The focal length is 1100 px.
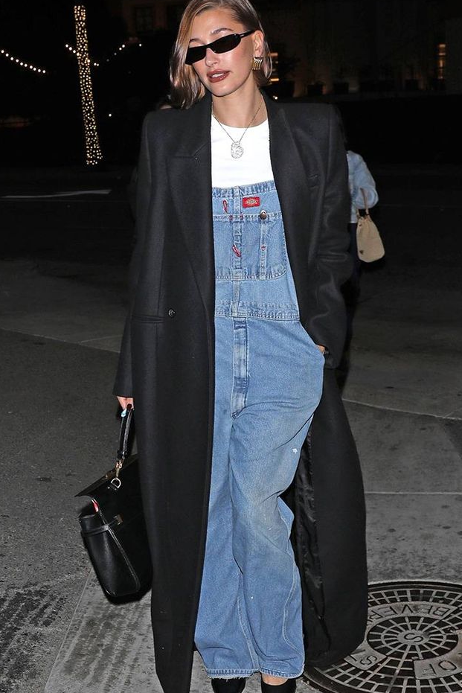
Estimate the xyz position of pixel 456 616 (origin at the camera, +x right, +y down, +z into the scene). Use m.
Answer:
(0.77, 0.93, 3.77)

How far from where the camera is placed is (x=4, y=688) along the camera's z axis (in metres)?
3.52

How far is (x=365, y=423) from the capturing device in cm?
622

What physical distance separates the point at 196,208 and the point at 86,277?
903 cm

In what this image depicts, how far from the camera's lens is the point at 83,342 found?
8.62 metres

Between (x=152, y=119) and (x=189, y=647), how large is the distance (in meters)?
1.49

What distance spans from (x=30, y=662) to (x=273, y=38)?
53.2 m

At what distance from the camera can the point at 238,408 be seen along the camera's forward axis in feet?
10.1

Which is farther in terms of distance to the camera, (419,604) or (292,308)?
(419,604)

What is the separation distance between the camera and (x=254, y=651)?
3.31 meters

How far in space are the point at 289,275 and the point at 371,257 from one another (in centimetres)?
451

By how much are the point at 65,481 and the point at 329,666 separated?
2.33 meters

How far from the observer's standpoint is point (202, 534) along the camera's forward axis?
3121 mm

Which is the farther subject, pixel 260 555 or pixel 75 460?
pixel 75 460

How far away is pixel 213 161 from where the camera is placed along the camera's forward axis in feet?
10.0

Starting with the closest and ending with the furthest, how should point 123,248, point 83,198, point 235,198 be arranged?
point 235,198 → point 123,248 → point 83,198

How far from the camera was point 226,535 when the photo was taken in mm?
3260

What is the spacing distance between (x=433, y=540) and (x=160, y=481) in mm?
1727

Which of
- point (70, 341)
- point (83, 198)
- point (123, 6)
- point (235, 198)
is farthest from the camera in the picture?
point (123, 6)

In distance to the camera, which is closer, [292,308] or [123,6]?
[292,308]

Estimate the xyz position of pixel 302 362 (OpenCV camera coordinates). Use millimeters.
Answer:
(199, 46, 3070)

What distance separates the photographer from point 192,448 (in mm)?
3090

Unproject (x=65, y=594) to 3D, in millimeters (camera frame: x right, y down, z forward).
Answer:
(-633, 945, 4204)
